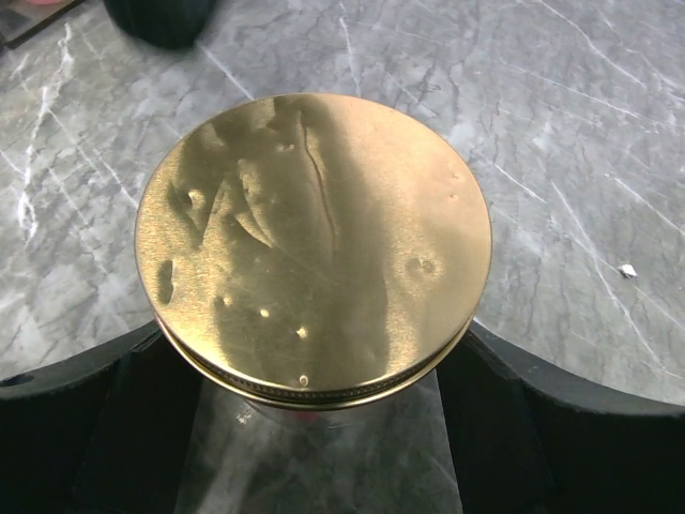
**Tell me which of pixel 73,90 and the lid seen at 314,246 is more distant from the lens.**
pixel 73,90

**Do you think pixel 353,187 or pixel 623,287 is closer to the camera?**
pixel 353,187

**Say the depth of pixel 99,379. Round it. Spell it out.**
three inches

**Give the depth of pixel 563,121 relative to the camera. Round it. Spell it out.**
nine inches

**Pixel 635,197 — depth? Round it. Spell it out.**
nine inches

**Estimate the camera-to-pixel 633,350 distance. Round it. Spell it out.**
seven inches

